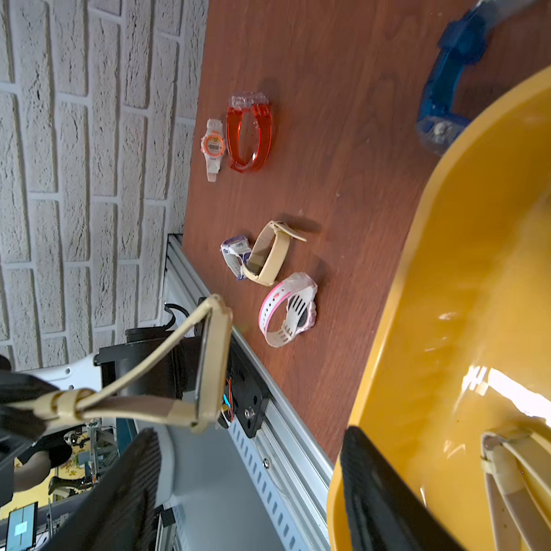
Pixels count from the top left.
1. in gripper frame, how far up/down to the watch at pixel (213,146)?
It's 0.044 metres up.
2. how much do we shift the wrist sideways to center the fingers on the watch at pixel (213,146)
0.053 metres left or so.
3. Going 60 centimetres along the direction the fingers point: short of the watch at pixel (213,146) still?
No.
